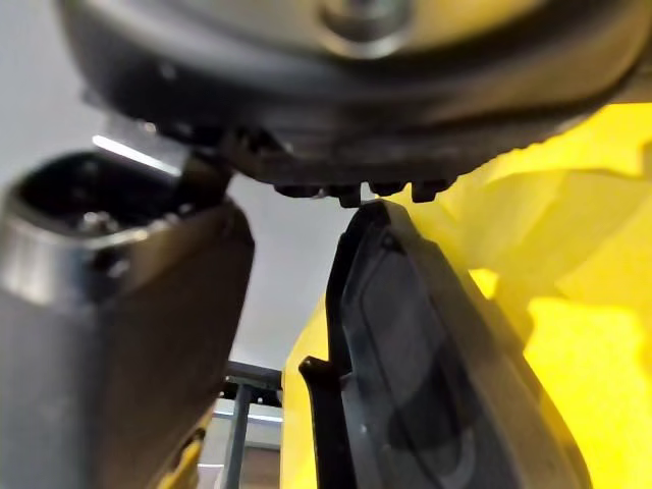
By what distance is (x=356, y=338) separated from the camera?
0.22 m

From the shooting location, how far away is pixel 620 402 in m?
0.12

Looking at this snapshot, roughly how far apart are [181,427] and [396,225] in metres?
0.15

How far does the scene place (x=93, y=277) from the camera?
0.138 ft

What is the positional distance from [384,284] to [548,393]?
0.10 meters

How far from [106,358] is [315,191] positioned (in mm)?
63

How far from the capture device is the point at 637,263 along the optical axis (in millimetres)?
130

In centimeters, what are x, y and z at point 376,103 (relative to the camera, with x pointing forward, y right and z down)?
(4.9, 0.7, -2.4)

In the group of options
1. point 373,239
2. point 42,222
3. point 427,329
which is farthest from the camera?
point 373,239

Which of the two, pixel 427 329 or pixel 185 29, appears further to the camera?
pixel 427 329

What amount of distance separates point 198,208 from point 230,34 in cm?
2.7

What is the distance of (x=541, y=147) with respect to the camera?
19.6cm

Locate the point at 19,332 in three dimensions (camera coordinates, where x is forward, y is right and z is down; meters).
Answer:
(0.043, -0.045, 0.012)

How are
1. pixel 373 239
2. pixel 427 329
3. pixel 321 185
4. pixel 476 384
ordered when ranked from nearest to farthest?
pixel 321 185, pixel 476 384, pixel 427 329, pixel 373 239

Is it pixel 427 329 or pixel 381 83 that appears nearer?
pixel 381 83

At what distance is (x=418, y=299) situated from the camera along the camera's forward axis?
6.30 inches

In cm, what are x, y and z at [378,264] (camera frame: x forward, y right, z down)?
(20.9, 3.1, 1.0)

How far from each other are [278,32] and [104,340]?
0.05m

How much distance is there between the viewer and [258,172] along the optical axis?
0.07 meters

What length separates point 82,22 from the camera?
1.70 inches

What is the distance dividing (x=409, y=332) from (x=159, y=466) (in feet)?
0.42

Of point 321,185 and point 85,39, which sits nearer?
point 85,39

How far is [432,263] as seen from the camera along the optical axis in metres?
0.16
